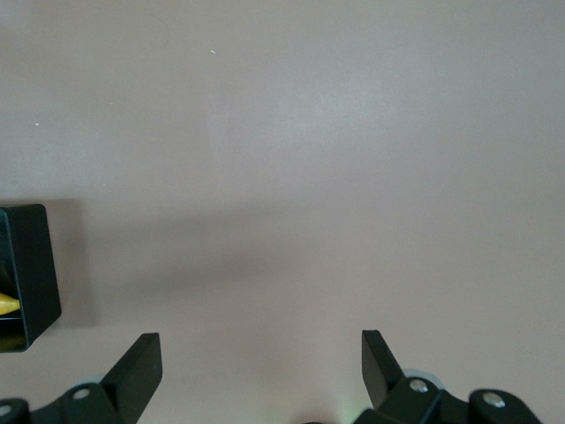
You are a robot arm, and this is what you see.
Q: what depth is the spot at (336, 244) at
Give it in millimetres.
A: Roughly 634mm.
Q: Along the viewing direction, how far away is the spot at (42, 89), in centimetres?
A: Roughly 58.7cm.
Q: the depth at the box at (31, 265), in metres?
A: Roughly 0.567m.
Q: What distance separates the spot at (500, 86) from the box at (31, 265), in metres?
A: Roughly 0.857m.
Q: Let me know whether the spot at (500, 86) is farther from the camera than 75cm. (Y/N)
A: N.
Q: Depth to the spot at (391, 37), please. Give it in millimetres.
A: Roughly 574mm.
